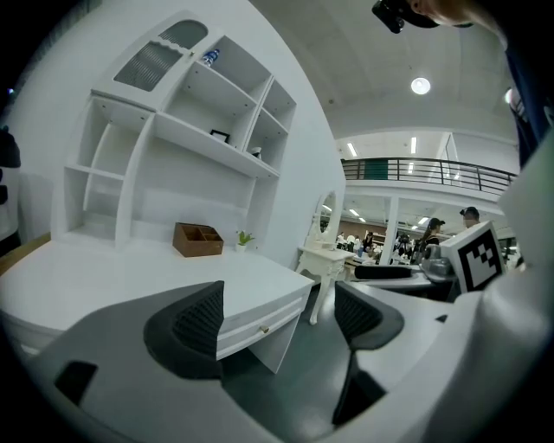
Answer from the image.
Given point x=213, y=253 and point x=333, y=237, the farther one from the lens is point x=333, y=237.
Between point x=286, y=246 and point x=239, y=295, the one closer to the camera is point x=239, y=295.
Seen from the camera, point x=286, y=175 lies at a depth of 1135 mm.
The distance between the lens and point x=183, y=311 is 40 mm.
From where the picture was taken, point x=228, y=206 is about 829 mm away.
Measured point to point, point x=213, y=253 and point x=333, y=237 are 2047 mm apart.
